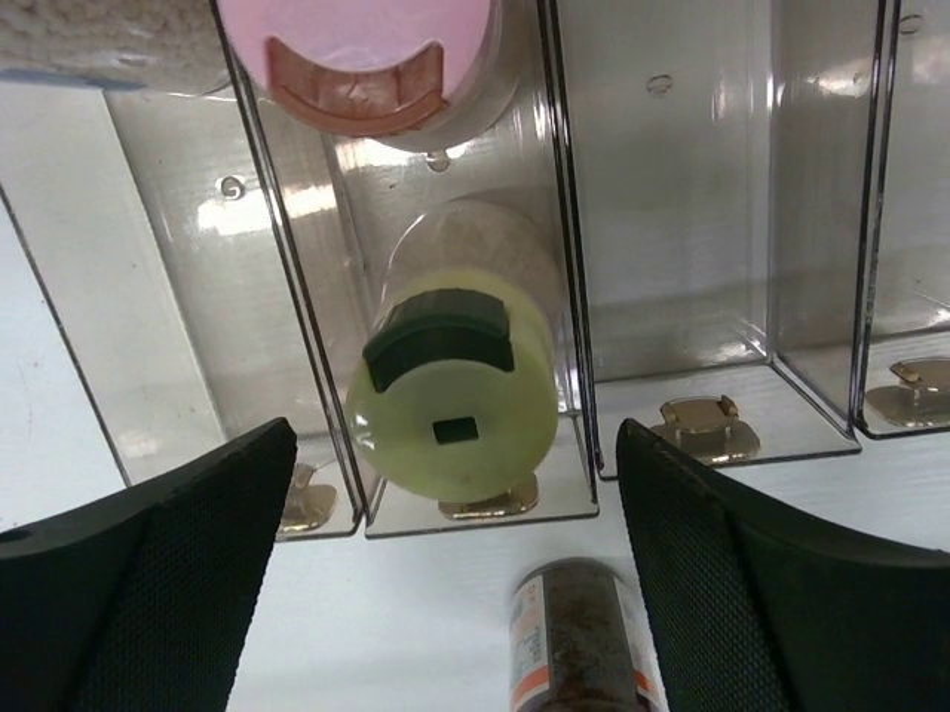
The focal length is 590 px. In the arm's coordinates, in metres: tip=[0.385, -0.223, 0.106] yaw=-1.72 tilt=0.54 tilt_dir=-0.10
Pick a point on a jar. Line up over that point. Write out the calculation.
Jar: pixel (417, 74)
Where the gripper would land: (451, 426)
Offset right in the image ≈ -0.003 m
Offset up in the image ≈ 0.079 m
Image right, in the arm's axes = (cos(yaw), sin(yaw)) = (cos(-1.72), sin(-1.72)) = (-0.149, -0.989)
Image up, in the arm's axes = (-sin(yaw), cos(yaw)) = (0.989, -0.149)
Move = offset right * image right + offset up * image up = -0.003 * (-0.149, -0.989) + 0.079 * (0.989, -0.149) = (0.079, -0.009) m
Target = tip + move = (0.385, -0.223) + (0.079, -0.009) = (0.464, -0.232) m
Length of the move = sqrt(0.079^2 + (-0.009)^2) = 0.080 m
Already lined up (within 0.02 m)? 0.080 >= 0.02, so no
